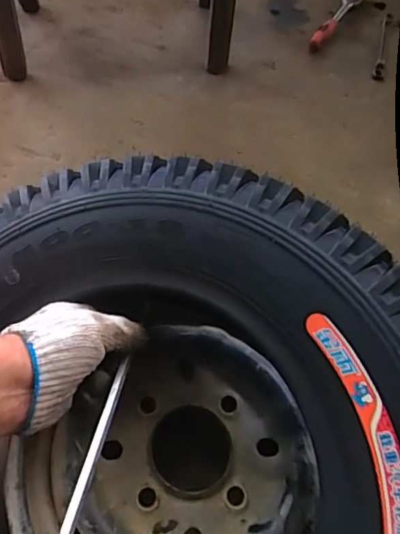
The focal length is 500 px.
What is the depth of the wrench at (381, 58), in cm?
98.7
